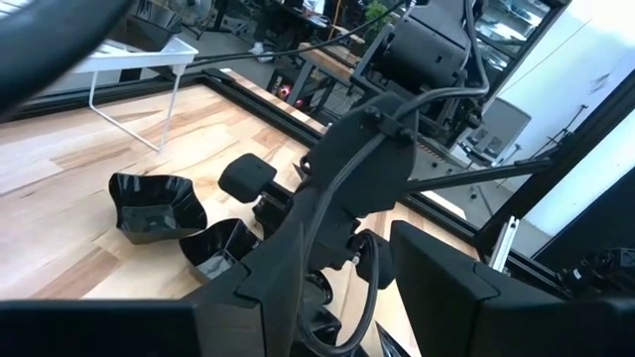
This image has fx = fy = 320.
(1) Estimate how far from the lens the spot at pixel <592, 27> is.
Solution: ~309.0 centimeters
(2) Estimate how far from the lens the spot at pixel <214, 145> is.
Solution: ~55.2 centimeters
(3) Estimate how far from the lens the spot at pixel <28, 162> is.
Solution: ~34.8 centimeters
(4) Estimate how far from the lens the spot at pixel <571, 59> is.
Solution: ~321.6 centimeters
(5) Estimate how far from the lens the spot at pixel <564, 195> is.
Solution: ~327.8 centimeters
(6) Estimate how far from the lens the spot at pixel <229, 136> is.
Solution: ~60.1 centimeters
